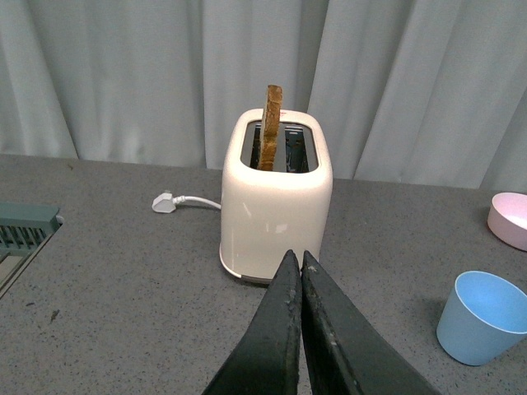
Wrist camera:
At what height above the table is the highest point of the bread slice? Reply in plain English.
It reaches 9.2in.
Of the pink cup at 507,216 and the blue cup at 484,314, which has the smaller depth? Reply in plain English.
The closer one is the blue cup.
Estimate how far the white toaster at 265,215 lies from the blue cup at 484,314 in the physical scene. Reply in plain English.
It comes to 10.7in.
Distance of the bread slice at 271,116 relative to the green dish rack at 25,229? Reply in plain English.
Around 18.0in, point to point.
